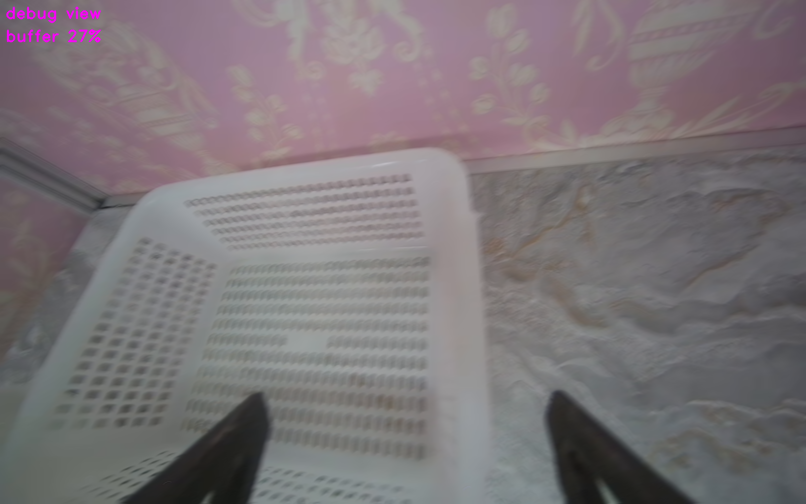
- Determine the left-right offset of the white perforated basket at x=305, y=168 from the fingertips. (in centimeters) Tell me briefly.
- Roughly 8.9 centimetres to the left for the white perforated basket at x=305, y=168.
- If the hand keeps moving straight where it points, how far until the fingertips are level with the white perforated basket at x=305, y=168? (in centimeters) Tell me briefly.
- About 20.4 centimetres.
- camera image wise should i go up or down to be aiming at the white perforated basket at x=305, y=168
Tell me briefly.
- Move up in the image.
